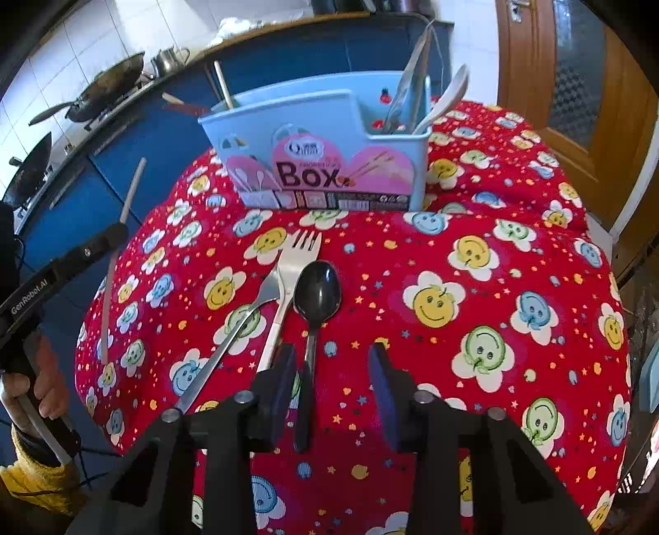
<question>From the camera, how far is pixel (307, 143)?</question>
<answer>roughly 16.4 cm</answer>
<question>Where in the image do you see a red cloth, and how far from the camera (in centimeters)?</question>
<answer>(412, 255), 16.9 cm</answer>
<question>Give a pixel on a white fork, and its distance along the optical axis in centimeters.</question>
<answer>(295, 264), 17.3 cm</answer>
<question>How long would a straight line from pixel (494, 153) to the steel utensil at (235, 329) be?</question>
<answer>roughly 32.2 cm</answer>
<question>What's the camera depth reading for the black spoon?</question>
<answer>roughly 15.7 cm</answer>
